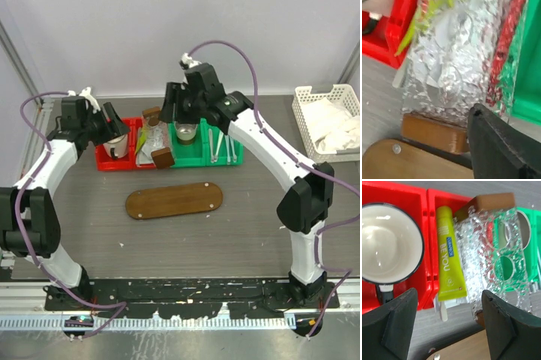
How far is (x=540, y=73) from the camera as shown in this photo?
365mm

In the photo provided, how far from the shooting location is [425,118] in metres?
0.26

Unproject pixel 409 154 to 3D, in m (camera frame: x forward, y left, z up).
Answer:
(0.399, 0.052, -0.078)

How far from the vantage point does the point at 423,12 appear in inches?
11.04

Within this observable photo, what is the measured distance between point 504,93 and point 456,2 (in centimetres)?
9.0

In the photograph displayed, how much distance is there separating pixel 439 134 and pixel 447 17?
0.10 metres

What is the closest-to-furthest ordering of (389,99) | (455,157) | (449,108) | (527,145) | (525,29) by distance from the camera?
(527,145) → (449,108) → (525,29) → (455,157) → (389,99)

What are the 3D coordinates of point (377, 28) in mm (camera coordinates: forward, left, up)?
(402, 93, 77)

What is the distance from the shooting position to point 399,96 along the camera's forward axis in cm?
43.2

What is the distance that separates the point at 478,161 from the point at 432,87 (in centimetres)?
15.5

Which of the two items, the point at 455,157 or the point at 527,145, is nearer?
the point at 527,145

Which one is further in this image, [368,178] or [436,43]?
[368,178]

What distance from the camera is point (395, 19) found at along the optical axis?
33.9 centimetres

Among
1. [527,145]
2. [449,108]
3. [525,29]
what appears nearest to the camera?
[527,145]

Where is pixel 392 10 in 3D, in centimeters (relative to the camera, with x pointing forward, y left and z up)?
(33.9, 6.2, 8.4)

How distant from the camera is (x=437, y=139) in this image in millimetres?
256

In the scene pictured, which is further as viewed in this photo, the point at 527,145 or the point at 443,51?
the point at 443,51

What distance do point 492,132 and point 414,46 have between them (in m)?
0.19

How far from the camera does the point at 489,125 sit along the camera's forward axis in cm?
11.2

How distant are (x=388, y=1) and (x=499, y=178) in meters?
0.29

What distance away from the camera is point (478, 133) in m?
0.12

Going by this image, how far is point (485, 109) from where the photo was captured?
0.439 ft

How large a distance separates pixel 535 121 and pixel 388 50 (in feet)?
0.59
